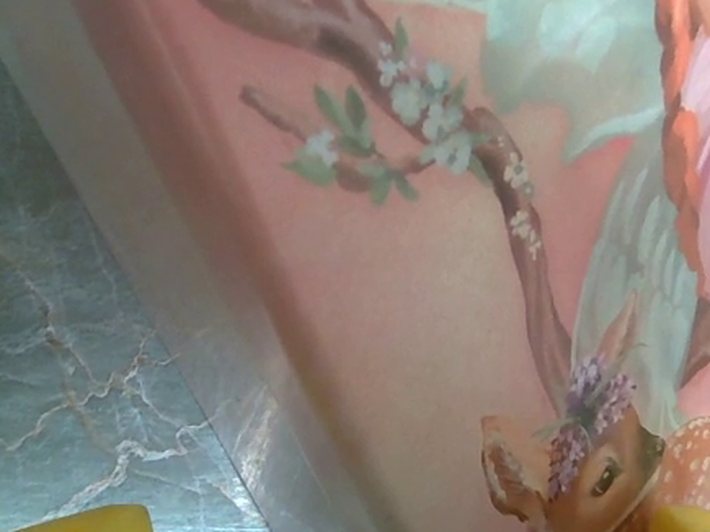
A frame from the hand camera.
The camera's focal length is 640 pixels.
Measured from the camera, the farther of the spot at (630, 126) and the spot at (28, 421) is the spot at (28, 421).
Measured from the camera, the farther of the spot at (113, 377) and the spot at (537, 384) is the spot at (113, 377).
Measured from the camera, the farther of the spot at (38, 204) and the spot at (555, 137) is the spot at (38, 204).
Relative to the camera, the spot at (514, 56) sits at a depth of 6.6 centimetres.
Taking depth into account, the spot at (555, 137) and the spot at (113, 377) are 9.8 centimetres apart.
